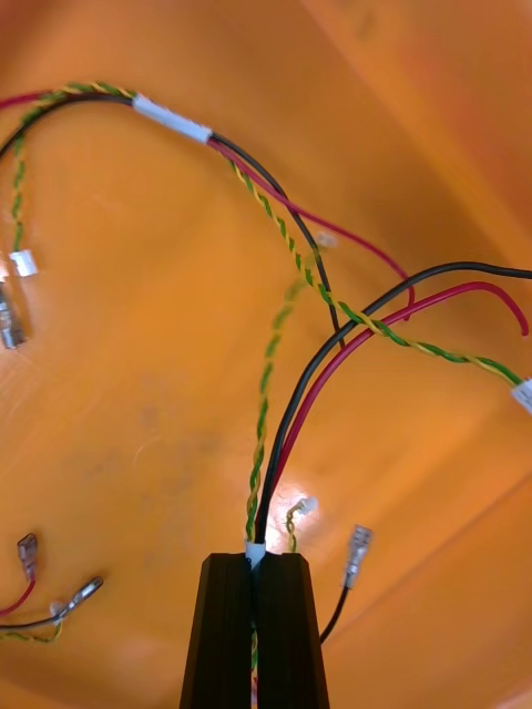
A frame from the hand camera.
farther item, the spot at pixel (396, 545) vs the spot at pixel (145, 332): the spot at pixel (396, 545)
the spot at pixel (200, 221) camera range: 0.147 meters
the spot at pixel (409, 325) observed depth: 0.171 meters
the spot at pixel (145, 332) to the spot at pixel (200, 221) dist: 0.044 meters
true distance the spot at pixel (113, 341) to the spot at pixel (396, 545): 0.163 meters
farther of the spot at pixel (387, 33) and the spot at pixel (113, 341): the spot at pixel (113, 341)
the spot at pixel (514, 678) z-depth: 0.172 meters
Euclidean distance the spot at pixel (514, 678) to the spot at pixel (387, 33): 0.232 meters
